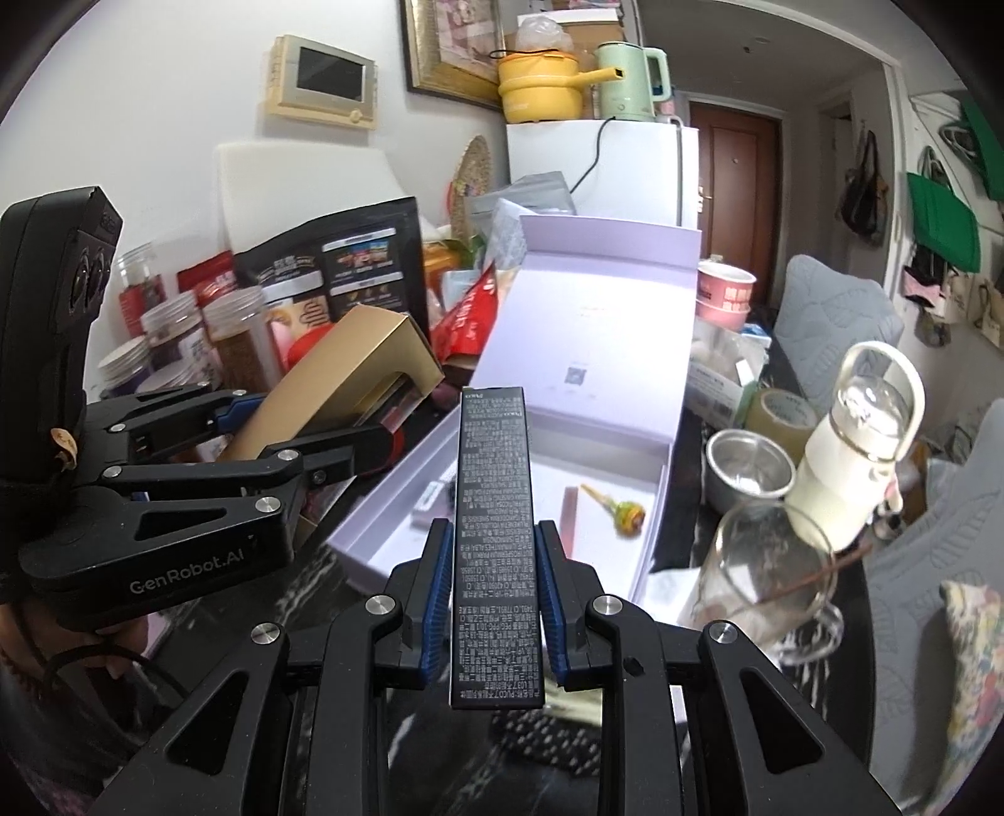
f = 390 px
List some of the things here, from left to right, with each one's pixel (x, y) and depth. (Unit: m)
- clear plastic jar: [174, 329]; 0.242 m
- red snack bag: [212, 279]; 0.356 m
- clear plastic jar: [240, 332]; 0.263 m
- gold cardboard box: [337, 382]; 0.133 m
- red snack bag: [462, 334]; 0.458 m
- lavender gift box: [594, 326]; 0.398 m
- wrapped lollipop: [629, 516]; 0.308 m
- stainless steel bowl: [743, 465]; 0.346 m
- clear glass mug: [768, 570]; 0.199 m
- tape roll: [786, 418]; 0.397 m

